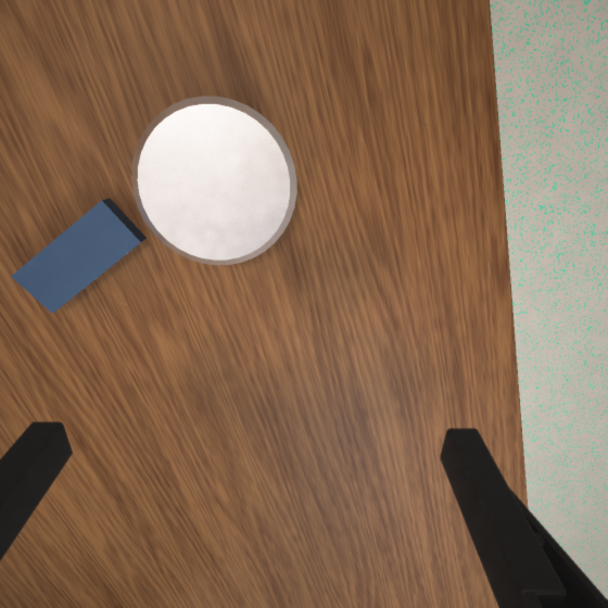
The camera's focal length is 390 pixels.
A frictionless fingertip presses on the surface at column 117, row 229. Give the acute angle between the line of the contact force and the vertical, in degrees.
About 1°.

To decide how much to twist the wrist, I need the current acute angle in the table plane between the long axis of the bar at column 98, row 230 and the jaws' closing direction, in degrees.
About 38°.

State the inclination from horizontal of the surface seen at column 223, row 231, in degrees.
About 0°.

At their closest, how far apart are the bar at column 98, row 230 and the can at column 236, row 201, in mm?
About 15 mm.

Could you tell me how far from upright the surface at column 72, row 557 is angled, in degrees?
About 90°.

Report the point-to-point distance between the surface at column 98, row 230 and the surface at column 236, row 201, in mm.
About 85 mm.

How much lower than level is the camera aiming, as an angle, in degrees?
About 68°.

